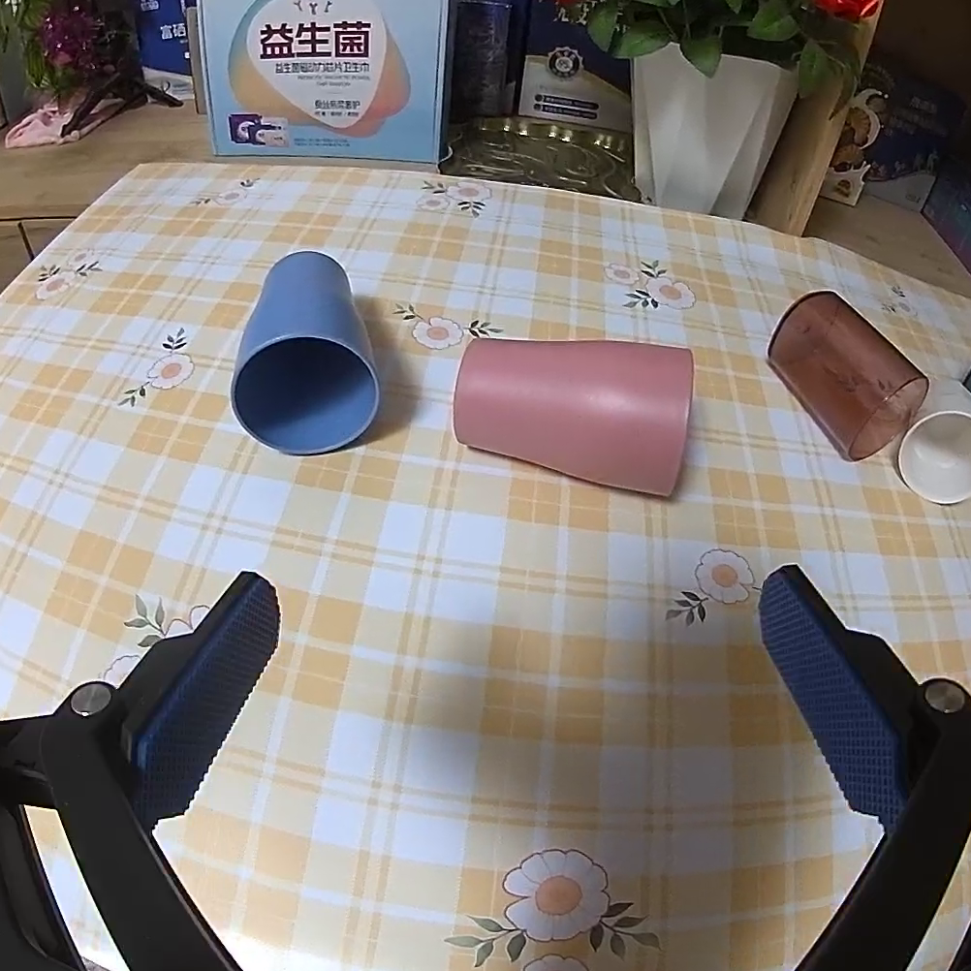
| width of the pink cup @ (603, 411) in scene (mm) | 62 |
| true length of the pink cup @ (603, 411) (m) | 0.104 |
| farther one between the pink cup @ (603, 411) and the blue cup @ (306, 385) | blue cup |
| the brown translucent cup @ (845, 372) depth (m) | 0.311 |
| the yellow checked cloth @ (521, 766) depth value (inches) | 7.8 |
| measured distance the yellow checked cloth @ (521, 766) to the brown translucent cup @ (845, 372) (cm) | 27.0 |
